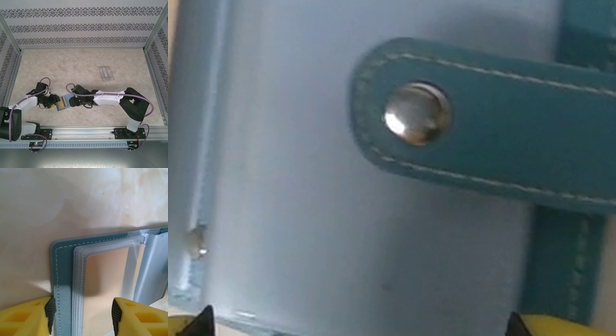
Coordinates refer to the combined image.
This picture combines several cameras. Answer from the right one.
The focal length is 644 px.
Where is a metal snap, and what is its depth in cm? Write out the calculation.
Pixel: (417, 116)
Edge pixels: (398, 137), (436, 89)
Span in pixels = √((436 − 398)² + (137 − 89)²) = 61 px
Real span ≈ 1.0 cm
Distance from the camera = focal length × real span ÷ span in pixels = 644 × 1.0 ÷ 61 = 10.6 cm
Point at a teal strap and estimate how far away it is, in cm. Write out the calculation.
Pixel: (550, 131)
Edge pixels: (486, 190), (509, 58)
Span in pixels = √((509 − 486)² + (190 − 58)²) = 134 px
Real span ≈ 2.1 cm
Distance from the camera = focal length × real span ÷ span in pixels = 644 × 2.1 ÷ 134 = 10.1 cm
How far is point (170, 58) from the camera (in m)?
0.132
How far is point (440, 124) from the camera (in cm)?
10.5
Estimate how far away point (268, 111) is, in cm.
12.2
